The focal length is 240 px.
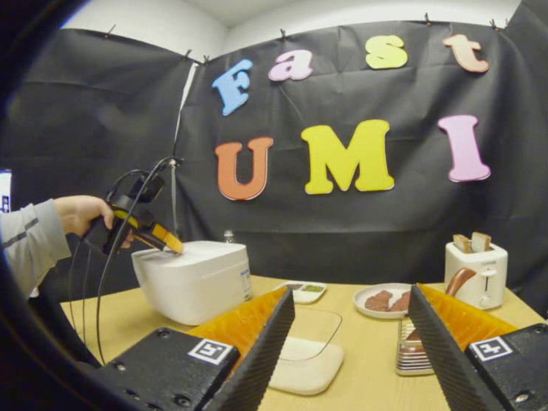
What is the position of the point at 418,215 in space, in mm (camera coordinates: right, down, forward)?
(499, 46, 729)

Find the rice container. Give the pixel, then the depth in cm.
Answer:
[309, 362], 31.3 cm

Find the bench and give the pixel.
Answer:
(365, 407)

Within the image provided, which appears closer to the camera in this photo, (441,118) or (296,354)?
(296,354)

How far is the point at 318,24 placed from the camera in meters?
0.93

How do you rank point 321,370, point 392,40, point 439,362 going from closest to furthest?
point 439,362 → point 321,370 → point 392,40

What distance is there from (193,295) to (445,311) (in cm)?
46.8

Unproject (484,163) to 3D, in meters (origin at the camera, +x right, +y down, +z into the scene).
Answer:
(0.726, -0.168, 0.595)

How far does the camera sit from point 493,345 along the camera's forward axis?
0.144 ft

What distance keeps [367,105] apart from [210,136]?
2.535 feet

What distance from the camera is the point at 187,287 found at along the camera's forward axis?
1.451ft

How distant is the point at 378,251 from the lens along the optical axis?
801 mm

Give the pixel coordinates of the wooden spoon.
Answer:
[458,281]

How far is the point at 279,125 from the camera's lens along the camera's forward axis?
98.9 centimetres

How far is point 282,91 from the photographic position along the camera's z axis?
38.93 inches

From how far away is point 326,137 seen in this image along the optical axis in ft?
2.92

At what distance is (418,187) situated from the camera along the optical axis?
73.0 cm

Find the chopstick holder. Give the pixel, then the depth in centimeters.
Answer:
(410, 359), 23.6 centimeters

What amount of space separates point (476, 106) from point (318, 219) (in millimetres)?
819

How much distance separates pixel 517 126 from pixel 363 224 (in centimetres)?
78.8

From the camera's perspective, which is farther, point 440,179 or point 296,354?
point 440,179
